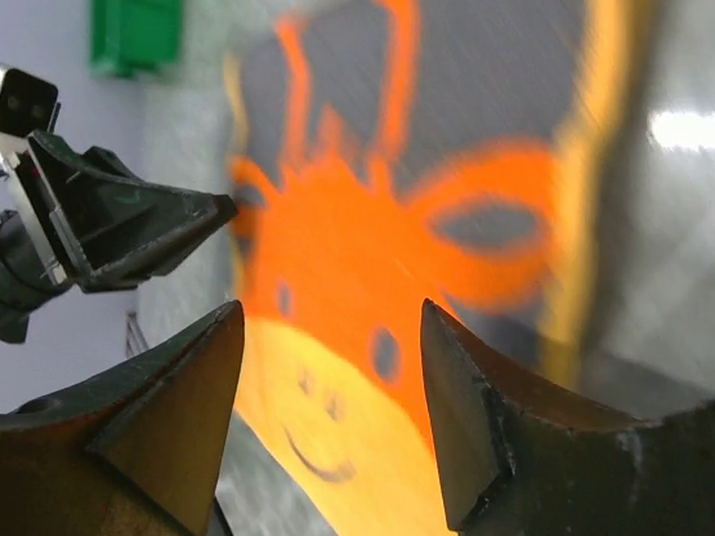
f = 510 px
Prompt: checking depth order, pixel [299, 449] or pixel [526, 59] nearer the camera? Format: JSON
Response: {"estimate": "pixel [526, 59]"}

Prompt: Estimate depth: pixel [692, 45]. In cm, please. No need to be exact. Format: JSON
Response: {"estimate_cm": 11}

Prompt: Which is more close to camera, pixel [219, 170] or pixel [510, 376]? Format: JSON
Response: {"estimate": "pixel [510, 376]"}

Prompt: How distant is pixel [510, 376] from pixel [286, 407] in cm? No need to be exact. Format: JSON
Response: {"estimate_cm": 22}

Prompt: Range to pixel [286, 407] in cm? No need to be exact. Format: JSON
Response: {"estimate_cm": 29}

